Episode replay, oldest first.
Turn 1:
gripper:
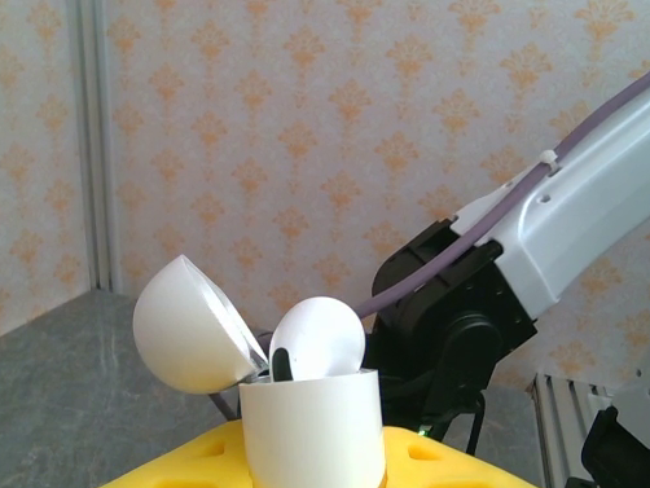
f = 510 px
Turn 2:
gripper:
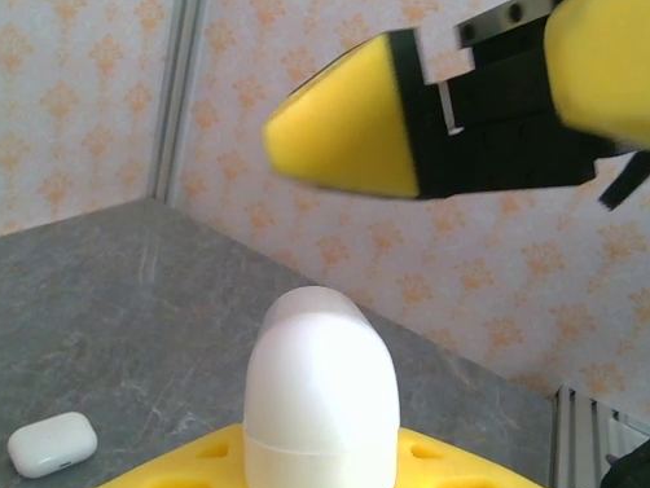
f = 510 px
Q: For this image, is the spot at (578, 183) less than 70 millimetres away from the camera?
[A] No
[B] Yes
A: A
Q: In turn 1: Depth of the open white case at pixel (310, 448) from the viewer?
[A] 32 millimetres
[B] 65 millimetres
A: B
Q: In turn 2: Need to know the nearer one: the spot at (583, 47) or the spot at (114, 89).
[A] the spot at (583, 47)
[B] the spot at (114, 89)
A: A
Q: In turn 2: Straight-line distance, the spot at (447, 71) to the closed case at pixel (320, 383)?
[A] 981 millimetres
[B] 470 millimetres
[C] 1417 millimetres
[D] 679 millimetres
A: D
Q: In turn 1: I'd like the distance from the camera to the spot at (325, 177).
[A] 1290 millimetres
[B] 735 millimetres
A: B
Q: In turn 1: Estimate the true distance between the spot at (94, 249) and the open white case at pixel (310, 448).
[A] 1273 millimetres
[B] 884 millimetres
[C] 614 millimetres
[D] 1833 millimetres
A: B
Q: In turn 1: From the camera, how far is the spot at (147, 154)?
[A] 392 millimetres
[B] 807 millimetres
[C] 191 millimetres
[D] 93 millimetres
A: B
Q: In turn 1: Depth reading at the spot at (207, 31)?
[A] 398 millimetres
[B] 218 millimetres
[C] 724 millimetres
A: C
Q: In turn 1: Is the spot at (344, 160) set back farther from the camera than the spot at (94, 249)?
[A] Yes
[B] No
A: B
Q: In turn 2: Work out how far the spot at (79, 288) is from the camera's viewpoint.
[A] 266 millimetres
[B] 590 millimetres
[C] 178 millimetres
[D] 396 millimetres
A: B
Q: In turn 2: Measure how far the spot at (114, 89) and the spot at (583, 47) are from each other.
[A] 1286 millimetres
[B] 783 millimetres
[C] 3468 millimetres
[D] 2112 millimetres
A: B
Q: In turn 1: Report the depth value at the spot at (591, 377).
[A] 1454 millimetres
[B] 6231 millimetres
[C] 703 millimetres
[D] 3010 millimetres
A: C
